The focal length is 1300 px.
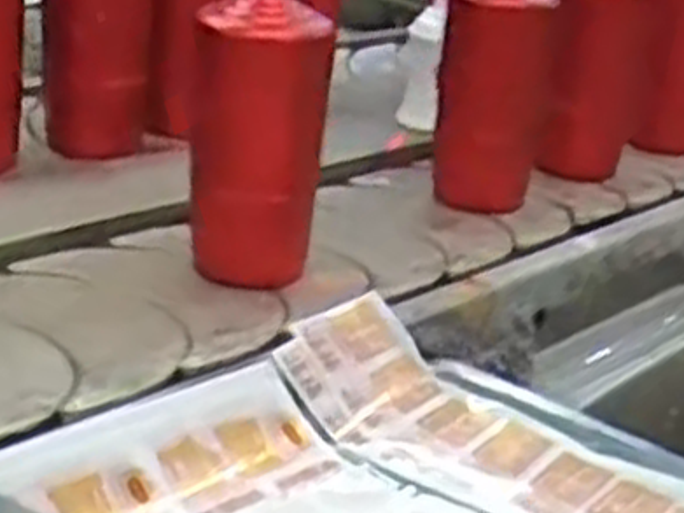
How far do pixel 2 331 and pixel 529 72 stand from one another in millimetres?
466

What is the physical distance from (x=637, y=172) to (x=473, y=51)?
21.9 centimetres

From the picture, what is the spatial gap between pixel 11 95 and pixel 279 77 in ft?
0.853

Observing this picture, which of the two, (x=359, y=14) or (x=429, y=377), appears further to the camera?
(x=359, y=14)

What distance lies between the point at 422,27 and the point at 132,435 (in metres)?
0.528

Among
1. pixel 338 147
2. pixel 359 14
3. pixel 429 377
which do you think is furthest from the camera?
pixel 359 14

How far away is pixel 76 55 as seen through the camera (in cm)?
97.5

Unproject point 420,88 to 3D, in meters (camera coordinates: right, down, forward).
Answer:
(0.065, -0.138, 1.066)

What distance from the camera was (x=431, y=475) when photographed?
2.184ft

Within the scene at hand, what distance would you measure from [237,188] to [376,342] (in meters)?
0.140

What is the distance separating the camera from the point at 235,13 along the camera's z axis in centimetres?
77.5

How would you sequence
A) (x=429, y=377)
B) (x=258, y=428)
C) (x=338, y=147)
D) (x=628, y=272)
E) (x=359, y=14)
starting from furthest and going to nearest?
1. (x=359, y=14)
2. (x=338, y=147)
3. (x=628, y=272)
4. (x=429, y=377)
5. (x=258, y=428)

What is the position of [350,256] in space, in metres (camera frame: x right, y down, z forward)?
(0.006, 0.000, 0.863)

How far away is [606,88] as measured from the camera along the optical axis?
105.7cm

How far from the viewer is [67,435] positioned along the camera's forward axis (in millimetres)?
632

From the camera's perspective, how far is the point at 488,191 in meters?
1.004

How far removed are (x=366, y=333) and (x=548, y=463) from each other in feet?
0.420

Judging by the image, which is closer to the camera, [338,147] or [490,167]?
[490,167]

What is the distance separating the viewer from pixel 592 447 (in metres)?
0.681

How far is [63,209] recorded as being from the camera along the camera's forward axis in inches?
33.64

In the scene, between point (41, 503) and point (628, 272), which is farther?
point (628, 272)

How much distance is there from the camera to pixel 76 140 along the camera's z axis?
1.001m

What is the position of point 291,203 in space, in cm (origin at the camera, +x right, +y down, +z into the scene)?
(-3.1, -3.2, 80.2)
